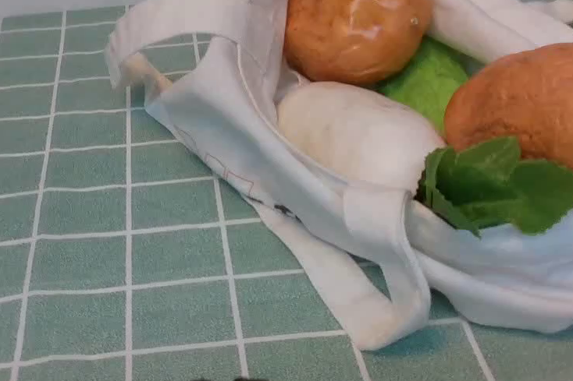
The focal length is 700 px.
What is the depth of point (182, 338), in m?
0.30
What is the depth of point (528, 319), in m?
0.28
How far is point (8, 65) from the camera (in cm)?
47.1
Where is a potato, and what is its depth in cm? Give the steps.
Pixel: (357, 8)
Opposite edges: (286, 26), (427, 26)
Span in the image = 427 - 286 = 141 px
Physical span ≈ 6.8 cm
Distance from the camera = focal length · physical span / span in the image = 700 · 6.8 / 141 = 33.8 cm
